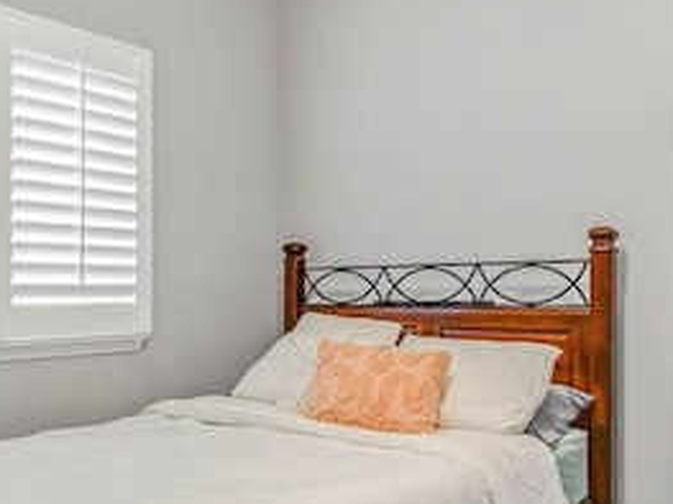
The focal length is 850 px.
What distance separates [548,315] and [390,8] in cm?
155

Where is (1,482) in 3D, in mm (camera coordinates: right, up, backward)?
(-787, -543, -1956)

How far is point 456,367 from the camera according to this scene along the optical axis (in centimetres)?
287

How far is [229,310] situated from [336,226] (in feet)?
2.05

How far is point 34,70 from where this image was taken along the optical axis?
3.04 m

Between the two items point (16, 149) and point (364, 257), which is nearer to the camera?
point (16, 149)

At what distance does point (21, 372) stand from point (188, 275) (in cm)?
87

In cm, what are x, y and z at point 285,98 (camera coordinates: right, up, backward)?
(-25, 73, -415)

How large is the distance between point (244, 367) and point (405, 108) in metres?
1.37

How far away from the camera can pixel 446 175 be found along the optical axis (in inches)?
140

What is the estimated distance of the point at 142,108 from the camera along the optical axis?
343 centimetres

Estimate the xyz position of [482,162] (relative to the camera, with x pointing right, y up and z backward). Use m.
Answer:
(0.59, 0.36, -3.45)

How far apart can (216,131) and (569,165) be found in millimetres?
1541

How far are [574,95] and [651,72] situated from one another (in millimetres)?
285

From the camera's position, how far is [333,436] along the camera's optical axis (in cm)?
257

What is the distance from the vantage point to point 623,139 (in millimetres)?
3107

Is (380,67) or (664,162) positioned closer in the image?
(664,162)

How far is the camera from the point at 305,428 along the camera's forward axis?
2669 millimetres

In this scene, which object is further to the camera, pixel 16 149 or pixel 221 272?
pixel 221 272

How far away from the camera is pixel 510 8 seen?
3.42 metres

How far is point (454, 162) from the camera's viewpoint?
3.53 metres
